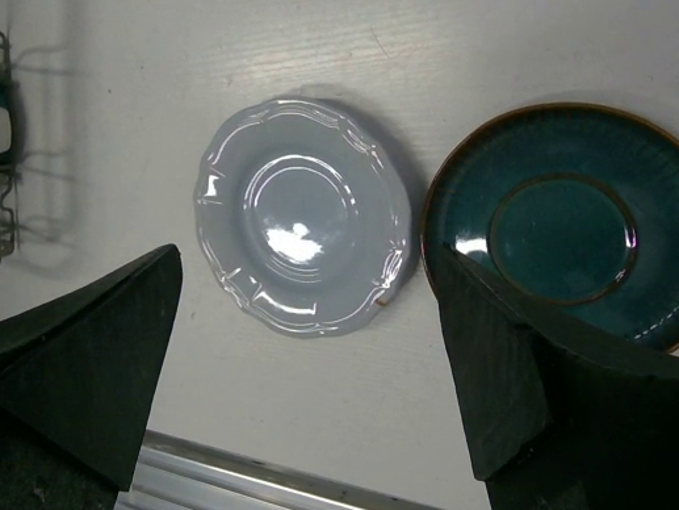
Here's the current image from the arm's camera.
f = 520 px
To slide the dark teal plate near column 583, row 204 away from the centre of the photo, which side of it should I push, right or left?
Left
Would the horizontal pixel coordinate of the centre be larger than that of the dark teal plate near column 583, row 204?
No
